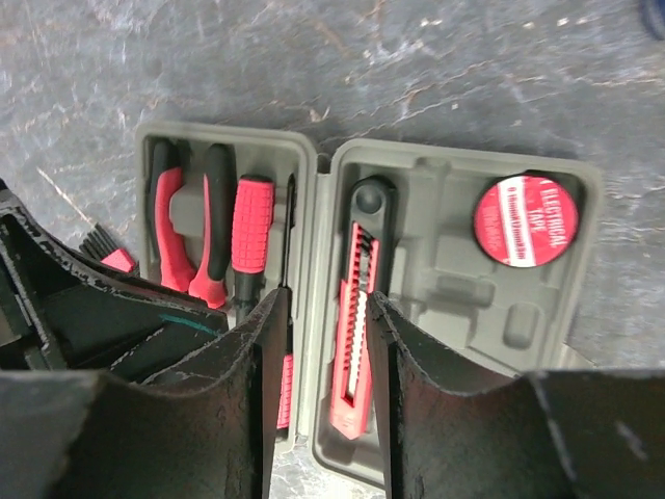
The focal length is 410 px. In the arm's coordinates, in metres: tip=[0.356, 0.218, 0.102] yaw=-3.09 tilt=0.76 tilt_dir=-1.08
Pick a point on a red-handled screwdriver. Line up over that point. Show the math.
Red-handled screwdriver: at (255, 197)
Going straight down, the gripper lands at: (376, 258)
Error right in the image ≈ -0.067 m
Error up in the image ≈ 0.032 m
Image right, in the arm's axes = (cos(yaw), sin(yaw)) = (cos(-3.09), sin(-3.09)) = (-0.999, -0.052)
Image up, in the arm's axes = (-sin(yaw), cos(yaw)) = (0.052, -0.999)
Move = error right × image right + error up × image up = -0.067 × (-0.999, -0.052) + 0.032 × (0.052, -0.999) = (0.069, -0.028) m
Target = tip + move = (0.356, 0.218) + (0.069, -0.028) = (0.425, 0.190) m
Length of the move = √(0.069² + (-0.028)²) = 0.074 m
Already lined up (within 0.02 m)? 0.074 ≥ 0.02, so no
